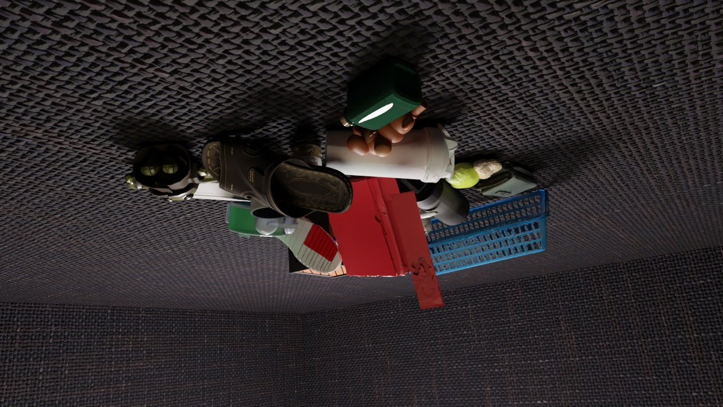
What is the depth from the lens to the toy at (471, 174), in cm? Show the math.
Opposite edges: (447, 179), (500, 170)
Actual size across the view ≈ 11.2 cm
Size in pixels = √((500 − 447)² + (179 − 170)²) = 54 px
Focal length ≈ 520 px
Distance = focal length × actual size / size in pixels = 520 × 11.2 / 54 = 107.9 cm
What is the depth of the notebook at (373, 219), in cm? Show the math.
Opposite edges: (329, 218), (417, 218)
Actual size across the view ≈ 21.0 cm
Size in pixels = 417 − 329 = 88 px
Distance = focal length × actual size / size in pixels = 520 × 21.0 / 88 = 124.1 cm
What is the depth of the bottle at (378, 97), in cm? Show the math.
Opposite edges: (342, 121), (419, 77)
Actual size across the view ≈ 12.4 cm
Size in pixels = √((419 − 342)² + (121 − 77)²) = 89 px
Distance = focal length × actual size / size in pixels = 520 × 12.4 / 89 = 72.4 cm
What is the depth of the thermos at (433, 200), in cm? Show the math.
Opposite edges: (399, 179), (466, 218)
Actual size across the view ≈ 17.1 cm
Size in pixels = √((466 − 399)² + (218 − 179)²) = 78 px
Distance = focal length × actual size / size in pixels = 520 × 17.1 / 78 = 114.0 cm
